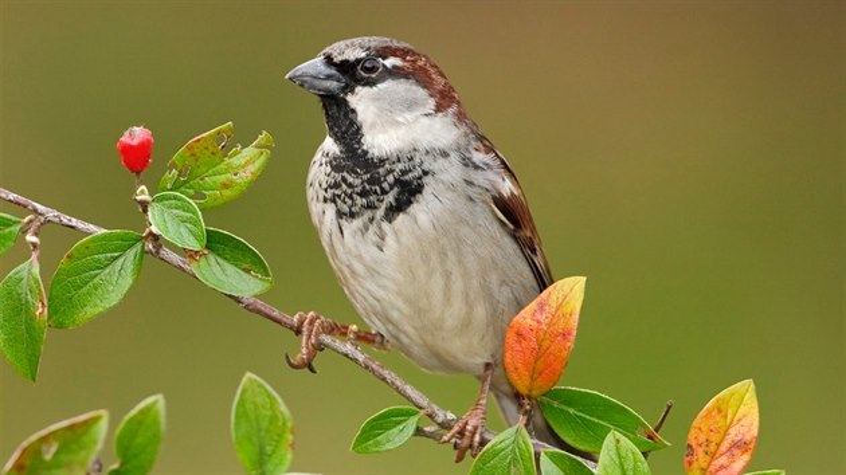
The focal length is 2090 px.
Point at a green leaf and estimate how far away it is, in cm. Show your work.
Pixel: (595, 420)
Endpoints: (539, 401), (668, 443)
Size in pixels = √((668 - 539)² + (443 - 401)²) = 136 px
Real size ≈ 2.8 cm
Depth = focal length × real size / size in pixels = 2090 × 2.8 / 136 = 43.0 cm
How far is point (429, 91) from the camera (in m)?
0.548
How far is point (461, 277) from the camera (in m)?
0.531
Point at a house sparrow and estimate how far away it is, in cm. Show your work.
Pixel: (423, 215)
Endpoints: (351, 42), (536, 436)
Size in pixels = √((536 - 351)² + (436 - 42)²) = 435 px
Real size ≈ 11.1 cm
Depth = focal length × real size / size in pixels = 2090 × 11.1 / 435 = 53.3 cm
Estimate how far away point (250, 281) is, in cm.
41.2
